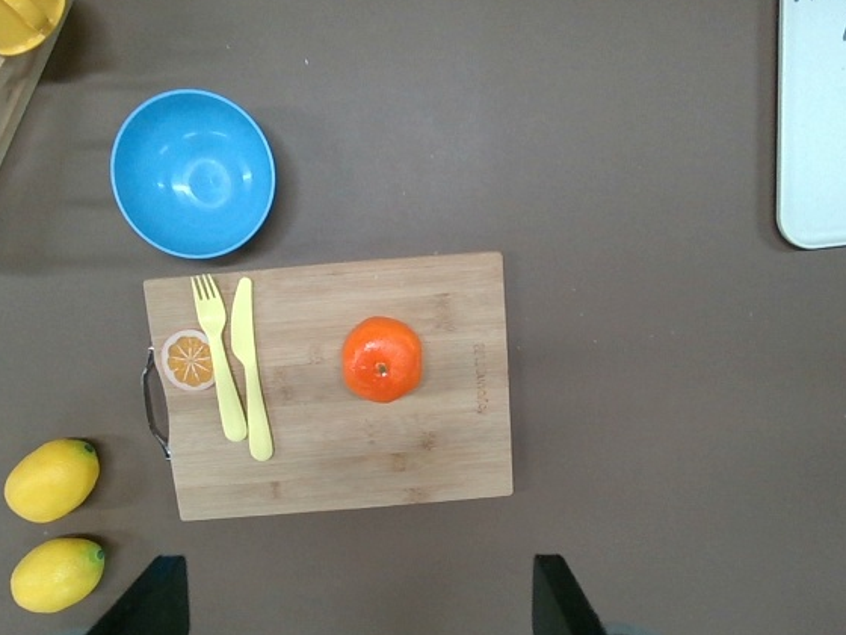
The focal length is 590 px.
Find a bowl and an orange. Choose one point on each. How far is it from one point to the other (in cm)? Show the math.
Bowl: at (191, 165), depth ≈ 51.0 cm
Orange: at (382, 348), depth ≈ 48.7 cm
Offset in the image plane ≈ 23.2 cm
Depth offset = 51.0 - 48.7 = 2.3 cm
Total distance = √(offset in the image plane² + depth offset²) = √(23.2² + 2.3²) = 23.3 cm
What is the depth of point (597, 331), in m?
0.56
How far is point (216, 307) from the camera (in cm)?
53.1
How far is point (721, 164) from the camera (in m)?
0.54
